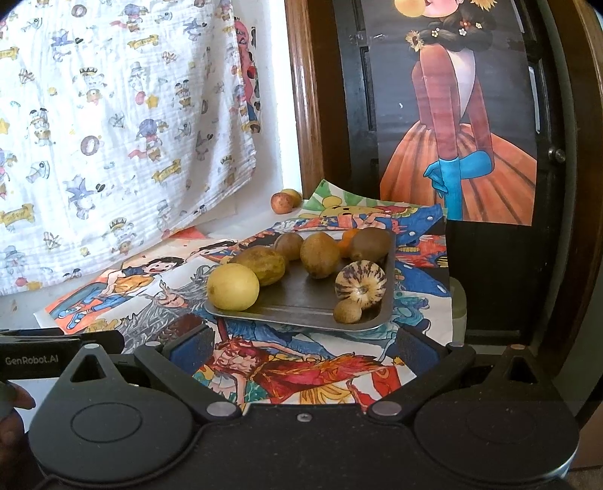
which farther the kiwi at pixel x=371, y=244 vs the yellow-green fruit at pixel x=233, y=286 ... the kiwi
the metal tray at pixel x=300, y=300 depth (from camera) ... 0.324 m
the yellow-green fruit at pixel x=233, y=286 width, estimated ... 0.058 m
